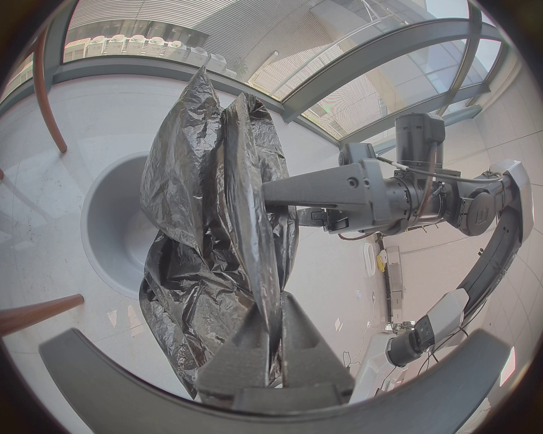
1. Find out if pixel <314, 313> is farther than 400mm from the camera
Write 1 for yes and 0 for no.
1
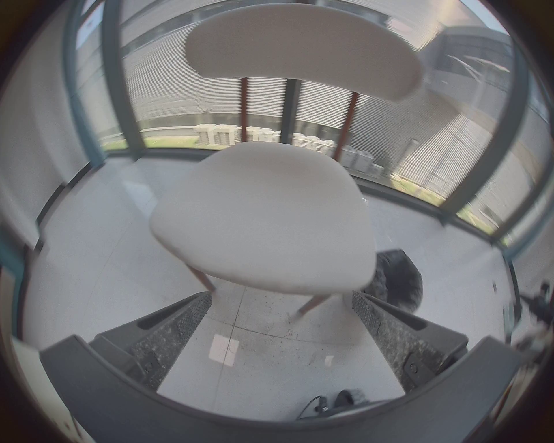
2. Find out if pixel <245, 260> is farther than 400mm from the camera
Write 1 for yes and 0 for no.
0
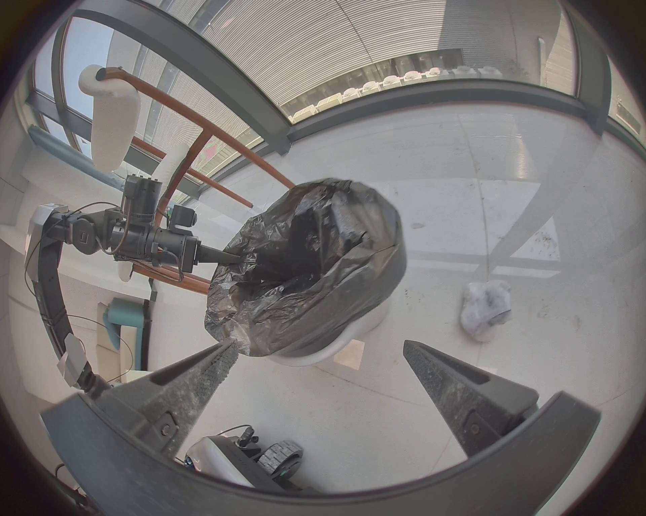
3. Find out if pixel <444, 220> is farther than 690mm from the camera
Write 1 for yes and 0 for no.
0
